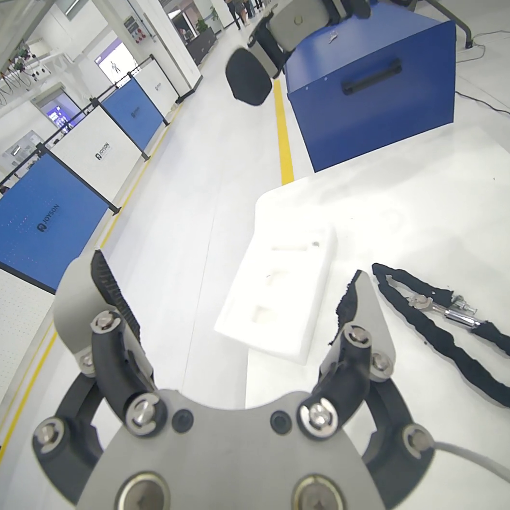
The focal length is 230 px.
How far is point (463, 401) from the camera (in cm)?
28.0
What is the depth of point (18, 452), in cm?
157.4
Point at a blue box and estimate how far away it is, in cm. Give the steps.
Location: (372, 87)
Endpoints: (292, 107), (455, 47)
Span in the image = √((455 - 292)² + (107 - 47)²) = 174 px
Actual span ≈ 41.0 cm
Distance = focal length × actual span / span in the image = 230 × 41.0 / 174 = 54.2 cm
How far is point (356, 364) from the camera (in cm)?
7.5
